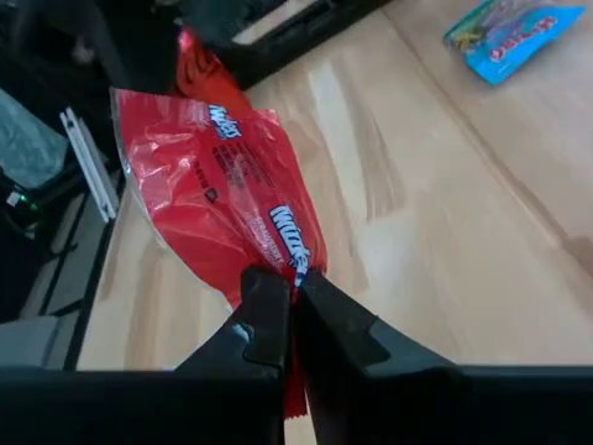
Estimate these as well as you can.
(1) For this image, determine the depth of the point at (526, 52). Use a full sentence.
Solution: The point at (526, 52) appears at a camera distance of 11.1 inches.
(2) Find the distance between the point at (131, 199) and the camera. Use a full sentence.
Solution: The distance between the camera and the point at (131, 199) comes out to 19.0 inches.
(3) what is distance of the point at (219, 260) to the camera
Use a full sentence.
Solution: The distance between the camera and the point at (219, 260) comes out to 4.2 inches.
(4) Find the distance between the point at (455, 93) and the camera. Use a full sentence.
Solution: The distance from the camera to the point at (455, 93) is 12.3 inches.
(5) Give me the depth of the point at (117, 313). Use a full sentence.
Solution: The range from the camera to the point at (117, 313) is 14.1 inches.
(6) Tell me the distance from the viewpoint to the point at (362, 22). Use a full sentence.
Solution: Measured from the camera, the point at (362, 22) is 17.7 inches away.
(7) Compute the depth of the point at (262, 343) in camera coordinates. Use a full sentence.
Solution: The camera is separated from the point at (262, 343) by 2.6 inches.
